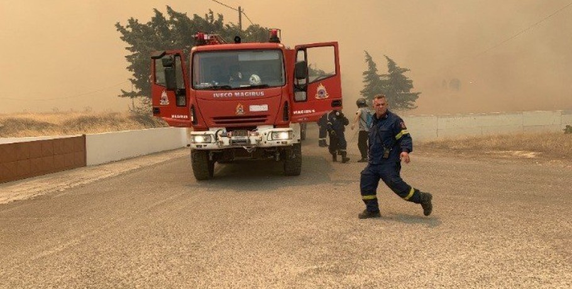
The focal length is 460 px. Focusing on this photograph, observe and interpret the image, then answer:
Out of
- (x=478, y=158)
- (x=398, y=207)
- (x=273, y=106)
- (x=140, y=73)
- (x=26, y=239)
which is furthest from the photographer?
(x=140, y=73)

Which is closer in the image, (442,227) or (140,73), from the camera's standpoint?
(442,227)

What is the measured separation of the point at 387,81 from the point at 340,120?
55.9 metres

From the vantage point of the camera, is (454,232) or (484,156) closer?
(454,232)

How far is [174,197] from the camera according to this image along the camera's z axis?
25.4 feet

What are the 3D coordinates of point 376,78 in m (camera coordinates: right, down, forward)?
(13.03, -9.58, 66.31)

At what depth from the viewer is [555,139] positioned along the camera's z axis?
16766 millimetres

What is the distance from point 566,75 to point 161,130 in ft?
228

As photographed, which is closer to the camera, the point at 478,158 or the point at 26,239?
the point at 26,239

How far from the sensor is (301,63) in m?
9.23

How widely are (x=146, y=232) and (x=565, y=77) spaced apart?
77951 mm

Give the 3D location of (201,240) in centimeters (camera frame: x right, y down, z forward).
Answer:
(-91, 103, 492)

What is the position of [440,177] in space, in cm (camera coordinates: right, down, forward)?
(317, 68, 943)

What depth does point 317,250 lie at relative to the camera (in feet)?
14.5

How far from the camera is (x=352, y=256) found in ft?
13.9

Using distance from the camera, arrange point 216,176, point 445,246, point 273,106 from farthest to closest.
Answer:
point 216,176, point 273,106, point 445,246

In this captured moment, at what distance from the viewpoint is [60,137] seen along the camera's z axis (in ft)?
40.9

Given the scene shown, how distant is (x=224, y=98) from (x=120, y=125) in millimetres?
25751

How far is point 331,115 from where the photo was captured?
1214 centimetres

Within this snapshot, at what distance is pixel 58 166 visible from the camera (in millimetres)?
12328

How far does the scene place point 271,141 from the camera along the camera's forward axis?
348 inches

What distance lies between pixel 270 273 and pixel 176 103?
662 centimetres

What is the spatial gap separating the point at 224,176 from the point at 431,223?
585 cm
